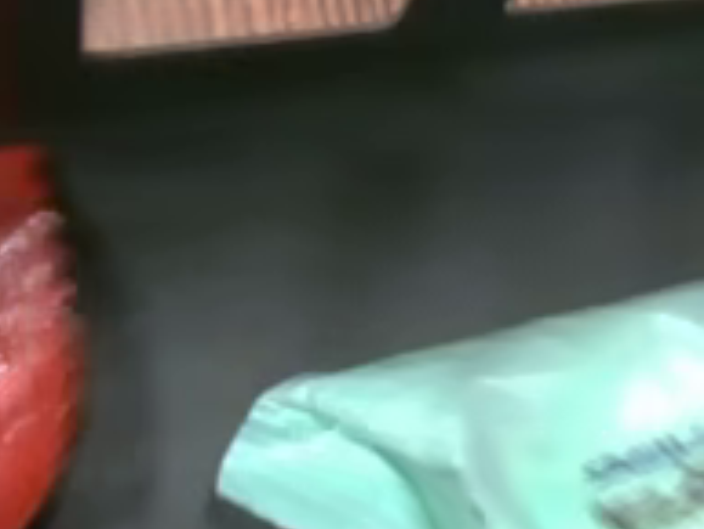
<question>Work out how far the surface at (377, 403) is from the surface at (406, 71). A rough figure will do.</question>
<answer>3 centimetres</answer>
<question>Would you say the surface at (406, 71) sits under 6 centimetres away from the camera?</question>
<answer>No</answer>
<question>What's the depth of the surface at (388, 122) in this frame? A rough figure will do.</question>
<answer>12 centimetres</answer>
